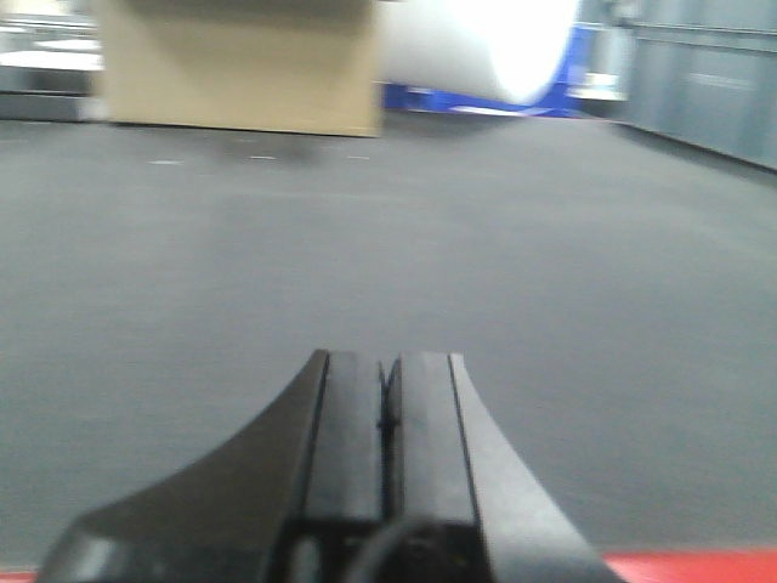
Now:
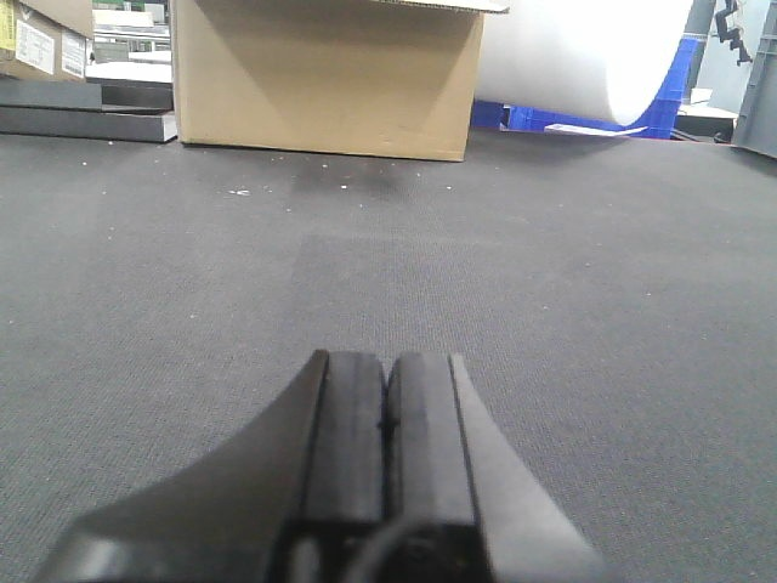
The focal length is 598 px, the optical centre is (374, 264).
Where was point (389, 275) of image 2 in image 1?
[306, 229]
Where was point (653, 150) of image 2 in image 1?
[548, 127]
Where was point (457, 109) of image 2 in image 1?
[365, 90]
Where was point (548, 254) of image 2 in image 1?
[444, 211]
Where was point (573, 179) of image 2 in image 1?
[474, 151]
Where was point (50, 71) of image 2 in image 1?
out of view
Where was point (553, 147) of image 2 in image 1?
[459, 125]
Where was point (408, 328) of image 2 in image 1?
[321, 267]
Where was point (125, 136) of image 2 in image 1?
[50, 117]
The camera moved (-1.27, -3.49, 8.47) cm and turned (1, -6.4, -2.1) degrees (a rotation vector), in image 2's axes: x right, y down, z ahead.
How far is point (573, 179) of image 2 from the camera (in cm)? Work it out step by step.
Same point in image 1: (474, 151)
Lens distortion: small
Corrected for the turn = (474, 151) rotated by (-1, 6.4, 2.1) degrees = (548, 164)
Parallax in x = 548 - 573 = -25 px
Pixels from centre = 548 - 374 = 174 px
Depth = (focal length * move right - pixels from centre * move ahead) / parallax = (598 * (-1.27) - 174 * 8.47) / (-25) = (-759.46 - 1473.78) / (-25) = -2233.24 / (-25) = 89.3 cm
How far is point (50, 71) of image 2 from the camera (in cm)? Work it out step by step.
Same point in image 1: out of view, so can't triangulate
Depth by eye: about 93.6 cm
